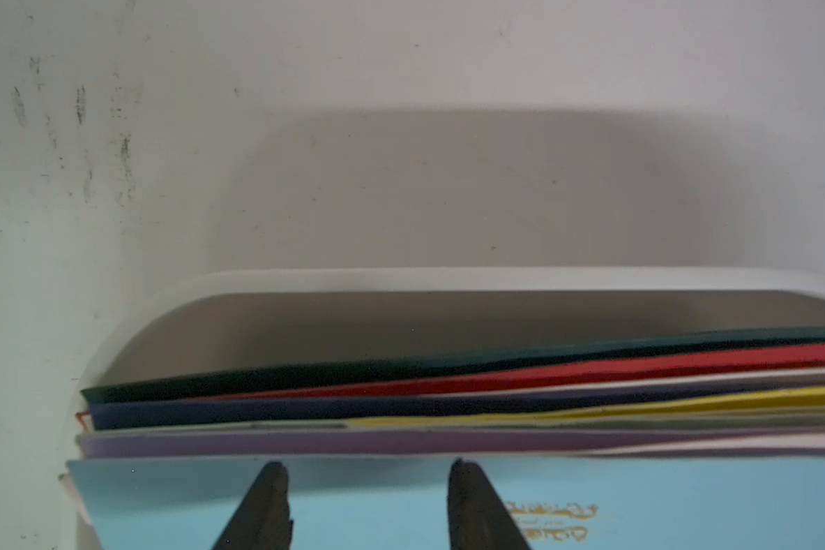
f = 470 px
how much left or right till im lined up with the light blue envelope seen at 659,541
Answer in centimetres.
7.7 centimetres right to line up with the light blue envelope seen at 659,541.
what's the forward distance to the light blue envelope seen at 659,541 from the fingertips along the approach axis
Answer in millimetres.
16 millimetres forward.
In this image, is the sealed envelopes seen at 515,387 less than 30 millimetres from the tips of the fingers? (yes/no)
No
